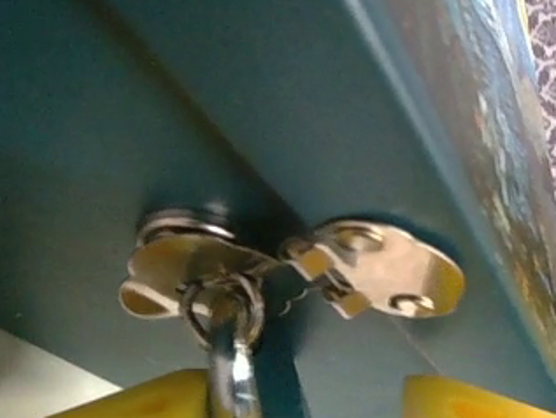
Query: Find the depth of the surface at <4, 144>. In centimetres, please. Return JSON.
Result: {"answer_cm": 6.1}
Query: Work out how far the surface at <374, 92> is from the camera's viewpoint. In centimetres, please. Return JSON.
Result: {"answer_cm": 4.8}
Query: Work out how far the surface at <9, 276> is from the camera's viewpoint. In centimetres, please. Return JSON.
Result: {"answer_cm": 8.7}
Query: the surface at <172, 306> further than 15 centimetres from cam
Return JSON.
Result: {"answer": false}
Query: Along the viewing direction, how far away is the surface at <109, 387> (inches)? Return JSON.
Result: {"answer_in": 4.9}
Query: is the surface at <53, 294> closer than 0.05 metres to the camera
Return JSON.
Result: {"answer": false}
